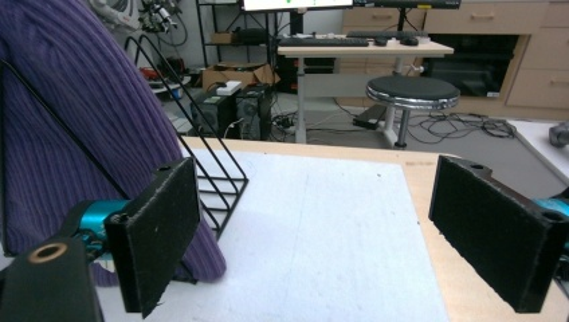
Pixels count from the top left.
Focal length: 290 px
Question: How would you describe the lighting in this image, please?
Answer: Bright and fairly even indoor lighting.

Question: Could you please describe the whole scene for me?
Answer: Two dark gripper fingers frame a table with a white surface and light wooden edges, and a purple ribbed fabric hangs over a black wire rack on the left. Behind the table are a round black stool, a desk with a keyboard and a monitor, and various cables and equipment on the floor. Light wooden cabinets and drawers line the back of the room.

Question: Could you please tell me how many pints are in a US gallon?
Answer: There are eight pints in a US gallon.

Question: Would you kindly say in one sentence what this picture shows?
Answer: It shows a gripper's view over a mostly bare white work surface in a cluttered workspace, with purple fabric on a wire rack to one side.

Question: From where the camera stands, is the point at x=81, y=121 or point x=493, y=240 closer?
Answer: point x=493, y=240

